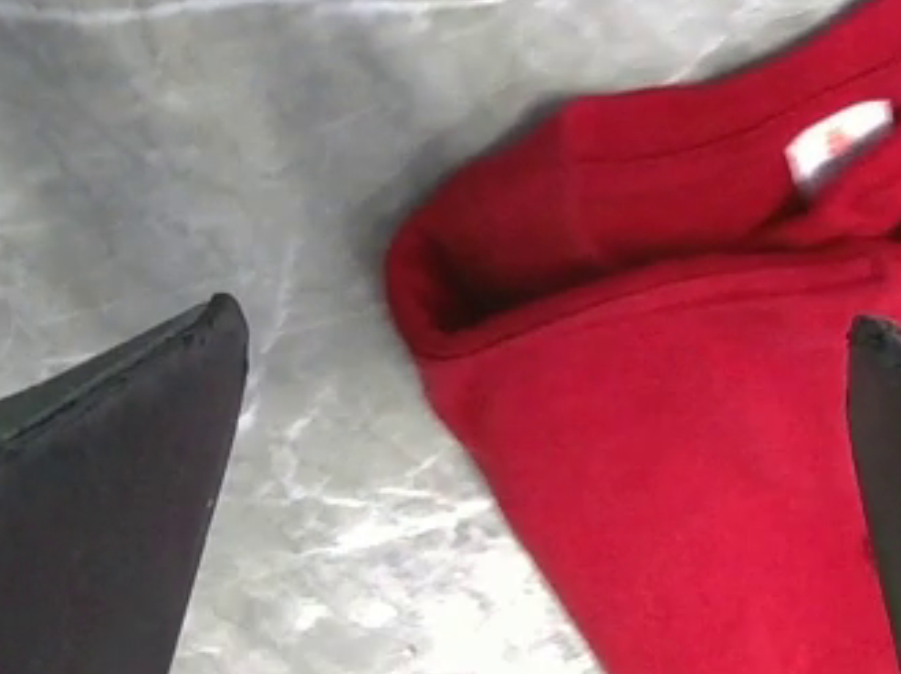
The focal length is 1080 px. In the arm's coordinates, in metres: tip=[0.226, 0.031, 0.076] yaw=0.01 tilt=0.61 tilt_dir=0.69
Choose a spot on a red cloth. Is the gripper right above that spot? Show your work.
Red cloth: at (623, 297)
Going straight down, the gripper lands at: (376, 133)
Offset right in the picture ~ 0.044 m
Offset up in the picture ~ -0.039 m
Picture right, in the arm's axes = (cos(yaw), sin(yaw)) = (cos(0.01), sin(0.01)) = (1.000, 0.010)
Picture up, in the arm's axes = (-sin(yaw), cos(yaw)) = (-0.010, 1.000)
Move = offset right * picture right + offset up * picture up = 0.044 * (1.000, 0.010) + (-0.039) * (-0.010, 1.000) = (0.044, -0.039) m
New position = tip + move = (0.226, 0.031) + (0.044, -0.039) = (0.270, -0.008) m
Length of the move = sqrt(0.044**2 + (-0.039)**2) = 0.059 m
Lined up (within 0.02 m)? 0.059 >= 0.02, so no
